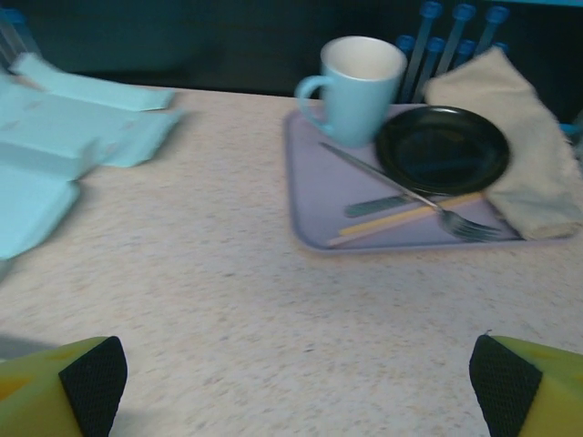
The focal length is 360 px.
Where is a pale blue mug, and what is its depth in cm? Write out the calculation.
Location: (360, 86)
Opposite edges: (323, 131), (379, 40)
Size in pixels = √((379 - 323)² + (131 - 40)²) = 107 px
True size ≈ 11.4 cm
Depth = focal length · true size / size in pixels = 360 · 11.4 / 107 = 38.4 cm
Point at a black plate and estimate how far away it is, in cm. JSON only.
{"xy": [441, 150], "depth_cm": 41.6}
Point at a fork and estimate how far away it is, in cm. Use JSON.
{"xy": [410, 195], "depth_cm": 39.2}
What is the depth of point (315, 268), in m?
0.349
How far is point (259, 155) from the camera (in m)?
0.437
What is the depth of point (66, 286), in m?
0.333
